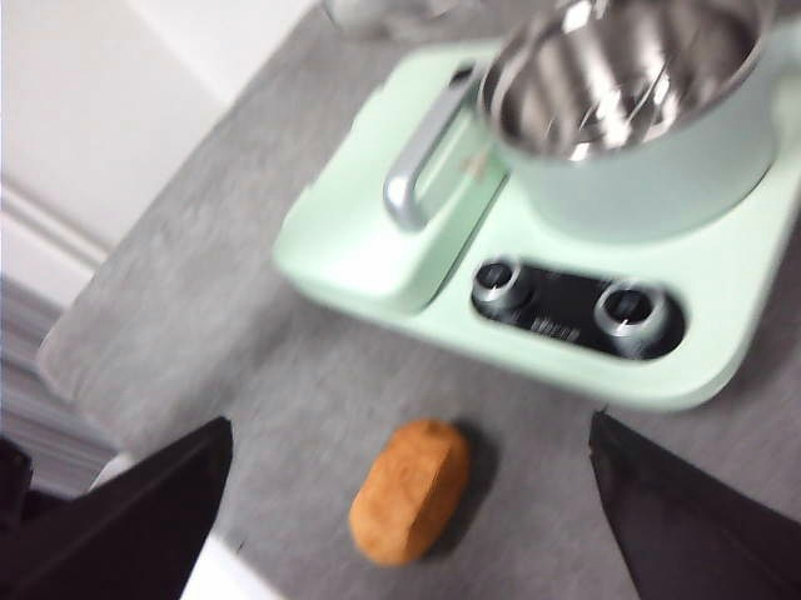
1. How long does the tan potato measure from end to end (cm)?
~9.2 cm
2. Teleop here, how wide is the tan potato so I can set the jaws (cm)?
~5.6 cm
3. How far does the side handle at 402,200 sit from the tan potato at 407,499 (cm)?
~18.9 cm
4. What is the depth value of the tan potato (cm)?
~33.5 cm
